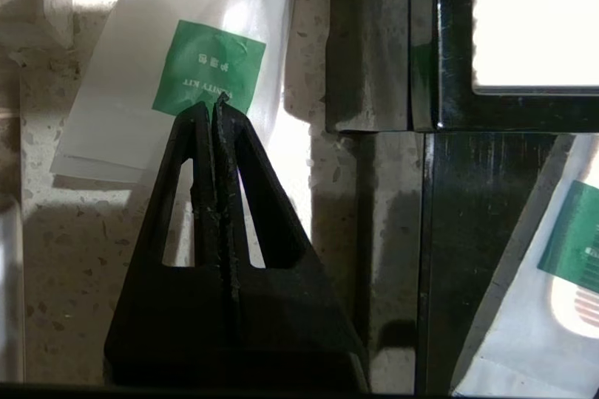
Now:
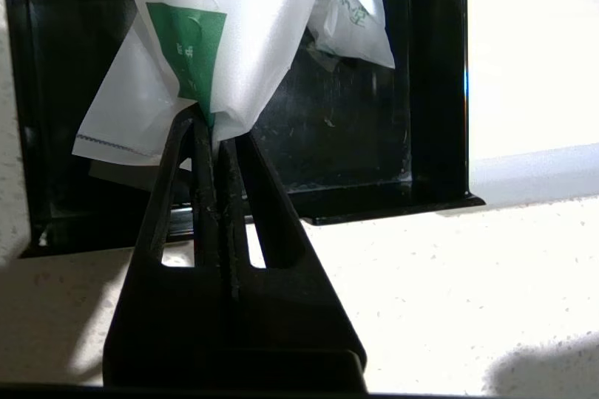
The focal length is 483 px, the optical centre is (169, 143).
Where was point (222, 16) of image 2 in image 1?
moved
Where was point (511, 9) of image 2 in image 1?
out of view
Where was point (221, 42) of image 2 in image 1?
moved
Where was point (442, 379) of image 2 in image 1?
out of view
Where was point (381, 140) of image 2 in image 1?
out of view
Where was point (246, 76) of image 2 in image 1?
moved
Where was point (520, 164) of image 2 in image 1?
out of view
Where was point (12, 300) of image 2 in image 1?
out of view
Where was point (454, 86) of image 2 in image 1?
out of view
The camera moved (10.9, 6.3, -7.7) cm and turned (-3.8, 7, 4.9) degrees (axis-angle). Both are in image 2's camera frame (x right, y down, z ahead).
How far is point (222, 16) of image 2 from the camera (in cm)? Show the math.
Match in image 1: it moved, so can't triangulate
Depth by eye ≈ 11.5 cm
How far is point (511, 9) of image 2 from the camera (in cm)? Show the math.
Match in image 1: out of view, so can't triangulate
Depth by eye ≈ 44.7 cm
